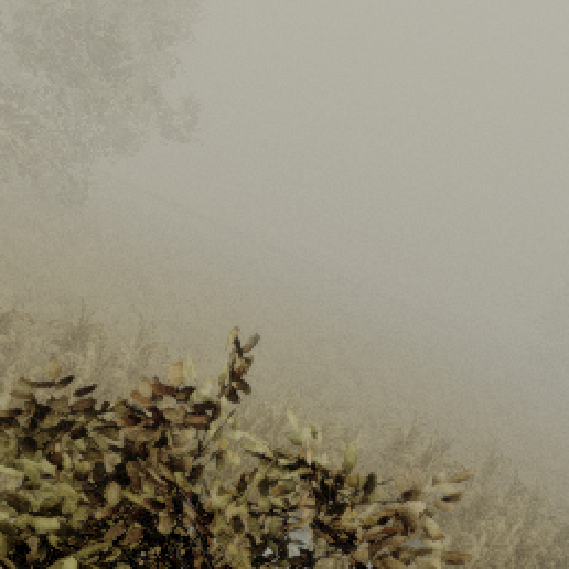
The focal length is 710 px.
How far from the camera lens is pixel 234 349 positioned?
13.8 ft

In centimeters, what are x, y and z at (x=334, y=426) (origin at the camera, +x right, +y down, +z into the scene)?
(86, 252, 1193)

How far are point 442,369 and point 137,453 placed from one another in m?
33.0

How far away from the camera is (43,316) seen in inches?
616

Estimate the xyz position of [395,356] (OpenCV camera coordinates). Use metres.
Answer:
(5.18, 3.54, 32.50)

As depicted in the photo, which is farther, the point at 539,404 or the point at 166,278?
the point at 539,404

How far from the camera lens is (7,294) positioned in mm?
15667

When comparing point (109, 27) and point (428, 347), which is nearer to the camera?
point (109, 27)

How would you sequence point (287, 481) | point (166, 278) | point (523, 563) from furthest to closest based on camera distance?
1. point (166, 278)
2. point (523, 563)
3. point (287, 481)

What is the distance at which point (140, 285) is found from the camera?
21.9 m

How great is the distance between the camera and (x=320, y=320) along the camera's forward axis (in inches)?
1297

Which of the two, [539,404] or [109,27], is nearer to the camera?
[109,27]

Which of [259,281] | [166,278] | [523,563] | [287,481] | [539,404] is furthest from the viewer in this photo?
[539,404]

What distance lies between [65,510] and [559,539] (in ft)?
40.7

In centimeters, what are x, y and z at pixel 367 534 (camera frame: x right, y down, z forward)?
(42, 129, 345)

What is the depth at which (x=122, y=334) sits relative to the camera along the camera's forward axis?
16902 millimetres

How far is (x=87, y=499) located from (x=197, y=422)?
815mm

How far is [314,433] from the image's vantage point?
5.09 m

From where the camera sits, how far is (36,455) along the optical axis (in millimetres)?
4508
